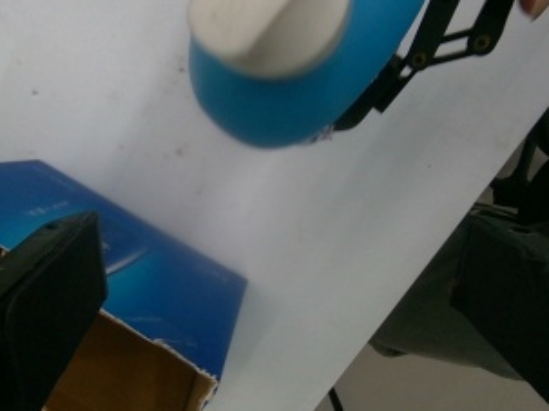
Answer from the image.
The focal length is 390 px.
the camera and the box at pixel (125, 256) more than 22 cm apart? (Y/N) Y
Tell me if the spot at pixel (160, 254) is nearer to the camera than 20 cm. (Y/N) N
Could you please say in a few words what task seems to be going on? Moving an object near a box
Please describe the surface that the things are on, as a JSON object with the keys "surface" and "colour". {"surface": "tabletop", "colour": "white"}
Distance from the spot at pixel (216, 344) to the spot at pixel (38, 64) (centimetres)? 31.4
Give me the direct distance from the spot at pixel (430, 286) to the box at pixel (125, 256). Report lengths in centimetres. 36.7
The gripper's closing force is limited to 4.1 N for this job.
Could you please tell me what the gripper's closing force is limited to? The gripper's closing force is limited to 4.1 N.
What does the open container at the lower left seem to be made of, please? It seems to be made of cardboard.
